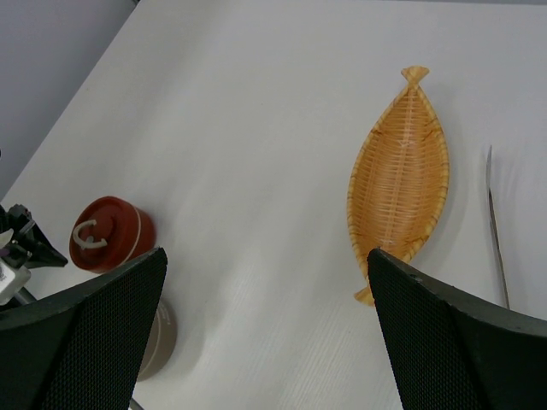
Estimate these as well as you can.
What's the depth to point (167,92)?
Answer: 65.5 cm
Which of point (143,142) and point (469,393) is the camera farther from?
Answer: Point (143,142)
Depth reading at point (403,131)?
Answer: 41.9 cm
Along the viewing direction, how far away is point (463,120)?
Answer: 41.4 cm
